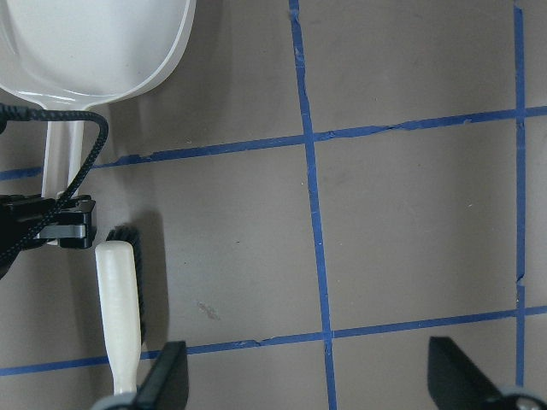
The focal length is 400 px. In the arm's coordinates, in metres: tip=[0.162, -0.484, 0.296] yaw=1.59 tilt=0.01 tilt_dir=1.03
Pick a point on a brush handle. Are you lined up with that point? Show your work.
Brush handle: pixel (116, 277)
Where the gripper would land: (284, 224)
Offset right in the image ≈ -0.175 m
Offset up in the image ≈ -0.042 m
Image right, in the arm's axes = (cos(yaw), sin(yaw)) = (cos(1.59), sin(1.59)) = (-0.019, 1.000)
Image up, in the arm's axes = (-sin(yaw), cos(yaw)) = (-1.000, -0.019)
Move = offset right * image right + offset up * image up = -0.175 * (-0.019, 1.000) + (-0.042) * (-1.000, -0.019) = (0.045, -0.174) m
Target = tip + move = (0.162, -0.484) + (0.045, -0.174) = (0.207, -0.658) m
Distance to move = sqrt(0.045^2 + (-0.174)^2) = 0.180 m
Lined up (within 0.02 m)? 0.180 >= 0.02, so no
